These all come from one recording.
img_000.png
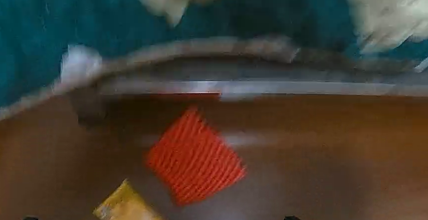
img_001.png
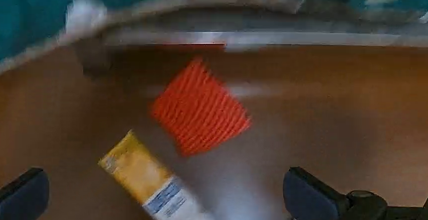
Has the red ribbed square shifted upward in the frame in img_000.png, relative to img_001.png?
No.
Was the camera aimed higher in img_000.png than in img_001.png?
Yes.
